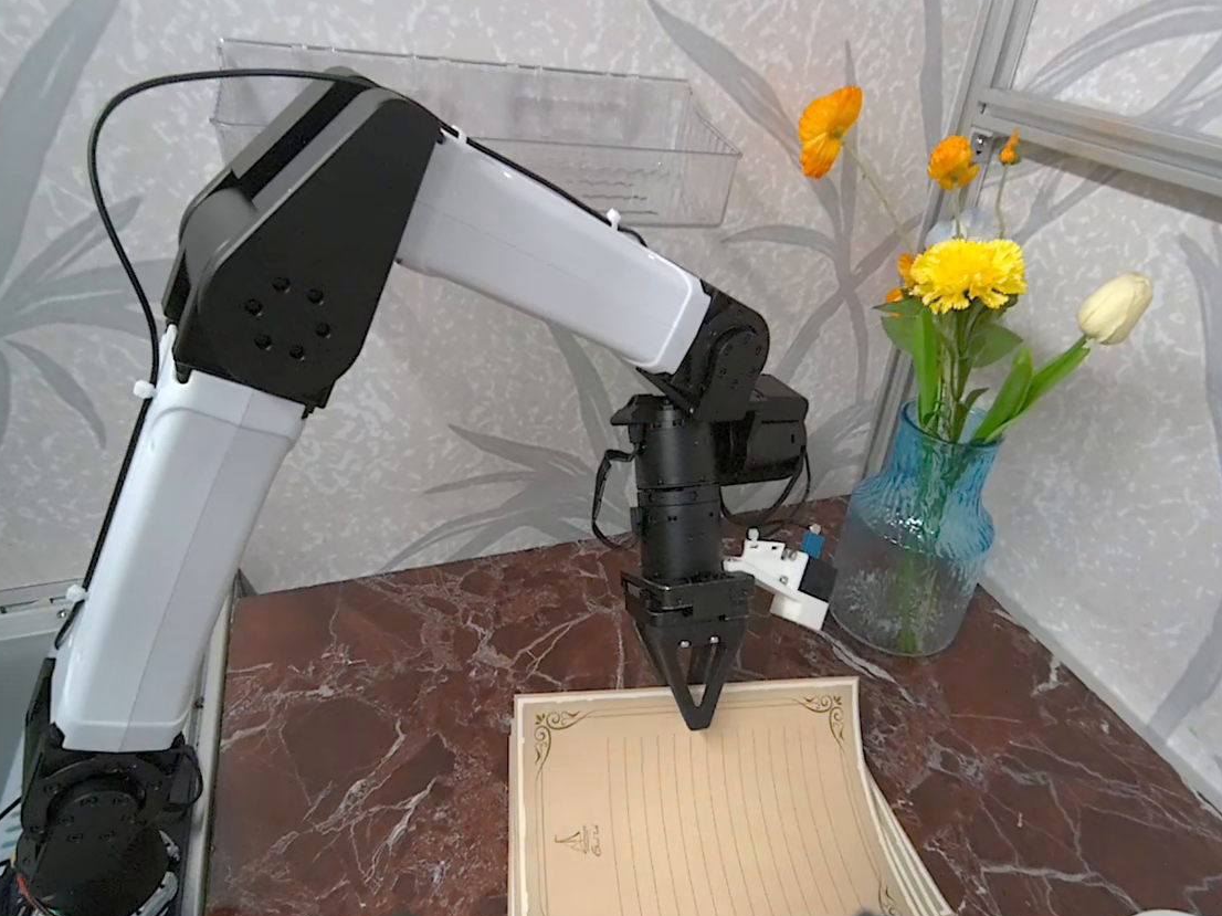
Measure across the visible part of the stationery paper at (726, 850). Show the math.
True span ≈ 27.5 cm
Edge pixels: (510, 864), (905, 840)
Span in pixels = √((905 − 510)² + (864 − 840)²) = 396 px
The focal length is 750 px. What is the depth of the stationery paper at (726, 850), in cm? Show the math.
Distance = focal length × true span ÷ span in pixels = 750 × 27.5 ÷ 396 = 52.1 cm
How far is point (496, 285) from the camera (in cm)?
34.4
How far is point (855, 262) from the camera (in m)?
0.77
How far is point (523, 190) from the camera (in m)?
0.33
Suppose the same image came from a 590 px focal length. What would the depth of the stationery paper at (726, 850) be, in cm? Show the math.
Distance = focal length × true span ÷ span in pixels = 590 × 27.5 ÷ 396 = 41.0 cm
